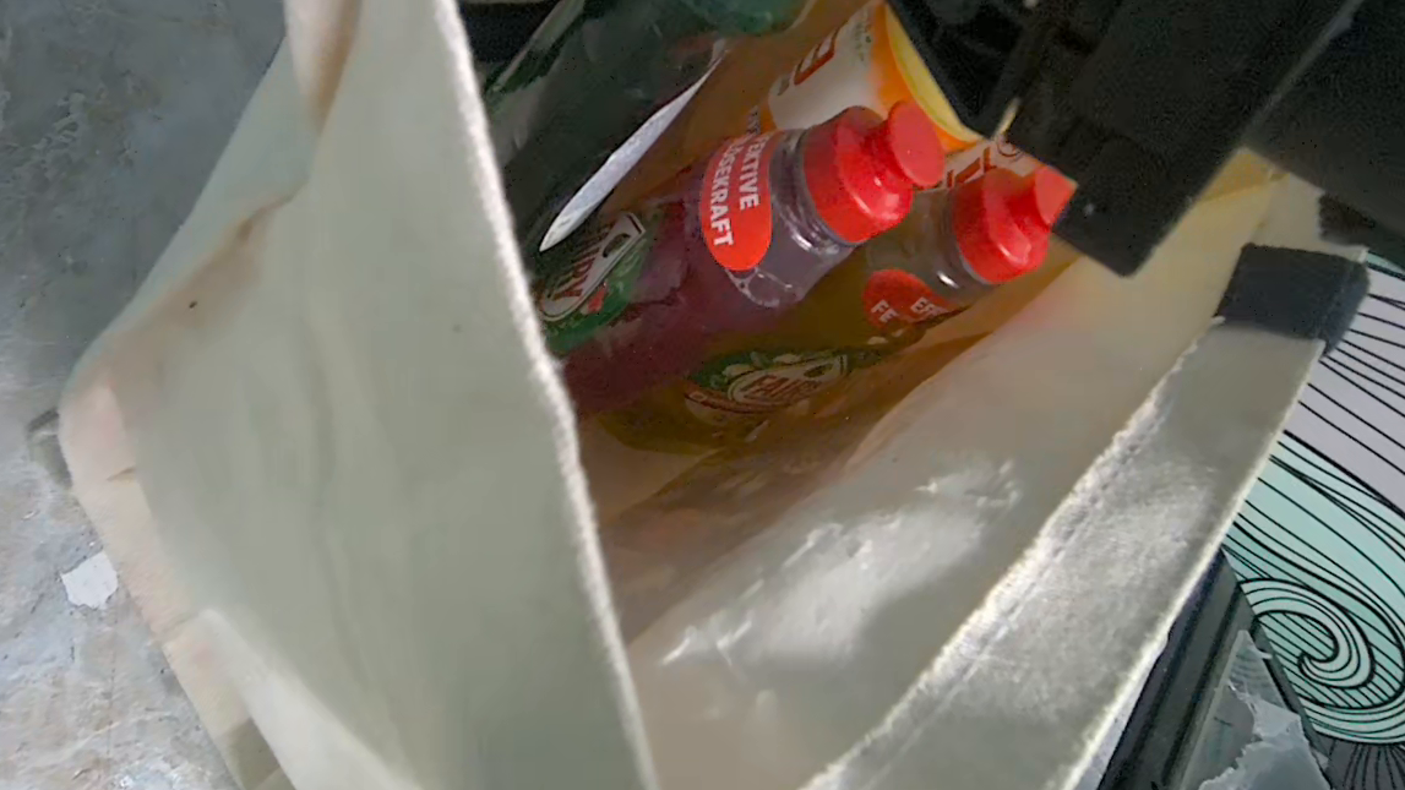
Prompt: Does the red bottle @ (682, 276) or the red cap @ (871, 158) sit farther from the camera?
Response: The red bottle.

